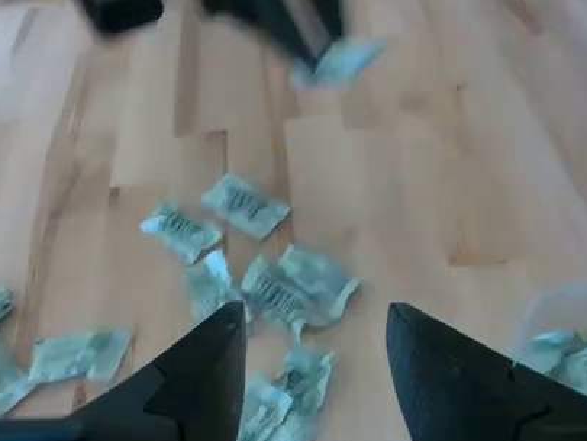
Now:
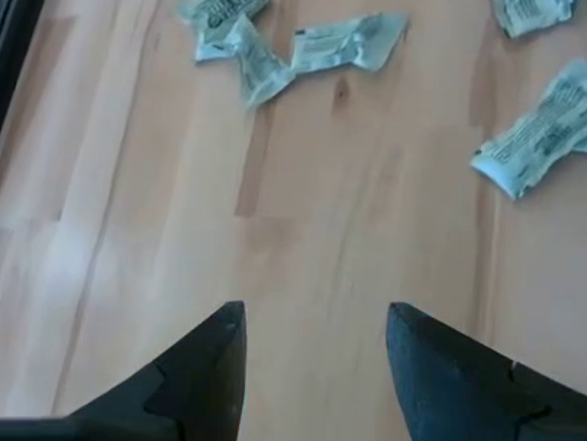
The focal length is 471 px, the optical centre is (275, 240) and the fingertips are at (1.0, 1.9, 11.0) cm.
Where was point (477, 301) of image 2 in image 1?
out of view
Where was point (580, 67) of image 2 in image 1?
[257, 379]
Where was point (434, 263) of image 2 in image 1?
out of view
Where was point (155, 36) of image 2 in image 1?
out of view
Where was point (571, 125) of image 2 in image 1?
[255, 430]
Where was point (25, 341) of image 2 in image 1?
out of view
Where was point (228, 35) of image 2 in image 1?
out of view
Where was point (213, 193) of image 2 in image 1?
out of view
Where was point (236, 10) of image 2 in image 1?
out of view
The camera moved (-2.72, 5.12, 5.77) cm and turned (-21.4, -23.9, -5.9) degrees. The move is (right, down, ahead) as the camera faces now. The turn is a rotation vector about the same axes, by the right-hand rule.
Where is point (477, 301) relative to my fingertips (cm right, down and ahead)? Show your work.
Same point in image 1: out of view, so can't triangulate
Depth ~ 18.1 cm
Right of the camera = (x - centre x) * depth / focal length = (477 - 275) * 18.1 / 471 = 7.8 cm
Down from the camera = (y - centre y) * depth / focal length = (301 - 240) * 18.1 / 471 = 2.3 cm
From the fingertips = (right, down, depth) - fingertips = (7.8, 2.3, 18.1) - (1.0, 1.9, 11.0) = (6.8, 0.4, 7.1) cm
Would closing now pinch that exact spot? no
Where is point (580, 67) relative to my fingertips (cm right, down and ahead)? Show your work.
Same point in image 1: (257, 379)
Lens distortion: small
Without the rotation = (257, 379) rotated by (21.4, 23.9, 5.9) degrees = (455, 208)
Shift in y = 208 - 67 = 141 px
Pixels from centre = 208 - 240 = -32 px
Depth = (focal length * move down - pixels from centre * move ahead) / shift = (471 * 5.12 - (-32) * 5.77) / 141 = (2411.52 - (-184.64)) / 141 = 2596.16 / 141 = 18.4 cm
Right of the camera ~ 12.1 cm
Down from the camera ~ -6.9 cm
From the fingertips = (right, down, depth) - fingertips = (12.1, -6.9, 18.4) - (1.0, 1.9, 11.0) = (11.1, -8.8, 7.4) cm
Would closing now pinch that exact spot? no
